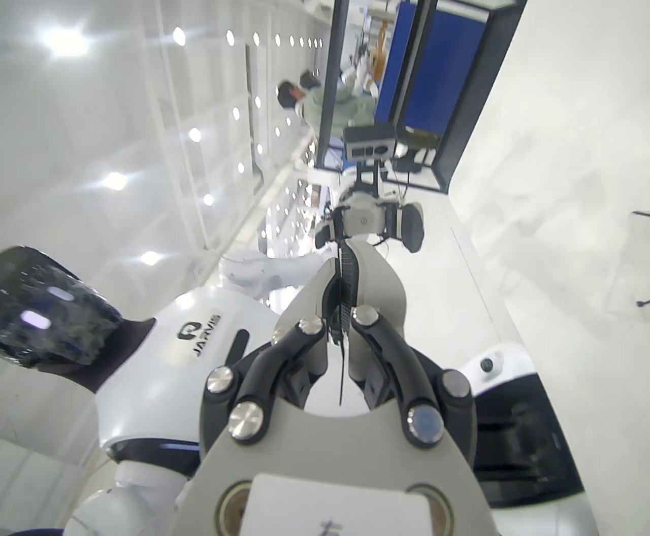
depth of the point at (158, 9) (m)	2.84
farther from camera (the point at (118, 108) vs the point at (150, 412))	point at (118, 108)
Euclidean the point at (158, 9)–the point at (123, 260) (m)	3.45
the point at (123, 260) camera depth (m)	3.34
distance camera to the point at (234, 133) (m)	5.03
